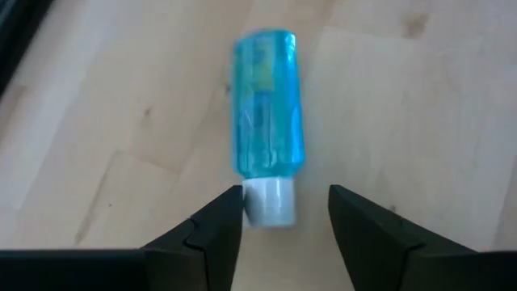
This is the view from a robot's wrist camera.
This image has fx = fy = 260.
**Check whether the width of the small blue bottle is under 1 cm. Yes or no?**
no

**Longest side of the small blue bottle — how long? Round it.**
about 8 cm

